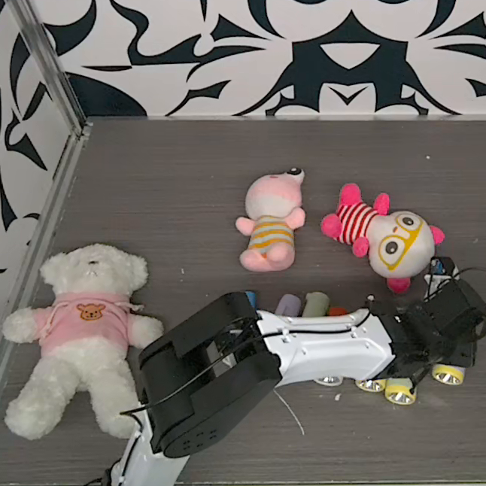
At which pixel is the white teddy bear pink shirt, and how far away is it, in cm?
(86, 335), 83.9 cm
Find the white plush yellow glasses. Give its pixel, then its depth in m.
(398, 245), 0.943 m
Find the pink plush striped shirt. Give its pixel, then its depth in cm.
(274, 201), 100.6 cm
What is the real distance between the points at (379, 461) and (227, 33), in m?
0.79
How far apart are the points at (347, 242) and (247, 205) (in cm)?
19.0
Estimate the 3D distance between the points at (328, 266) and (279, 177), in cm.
18.4
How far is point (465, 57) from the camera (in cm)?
115.6
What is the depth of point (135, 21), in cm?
107.6
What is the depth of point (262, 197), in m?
1.01
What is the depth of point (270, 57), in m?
1.15
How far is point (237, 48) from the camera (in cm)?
111.3
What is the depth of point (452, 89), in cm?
122.3
